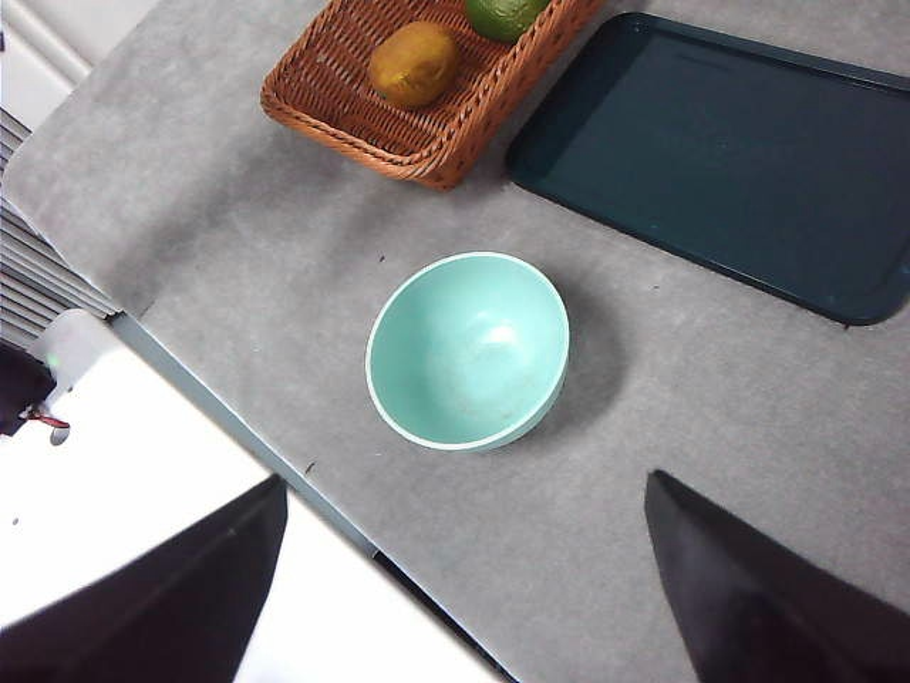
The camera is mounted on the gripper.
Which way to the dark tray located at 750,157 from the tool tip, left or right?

right

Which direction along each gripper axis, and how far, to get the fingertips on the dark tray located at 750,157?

right: 0.178 metres; up: 0.033 metres; forward: 0.315 metres

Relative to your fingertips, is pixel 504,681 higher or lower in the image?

lower

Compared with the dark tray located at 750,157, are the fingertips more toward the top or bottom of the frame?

bottom

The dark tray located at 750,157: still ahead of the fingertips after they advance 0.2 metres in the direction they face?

yes

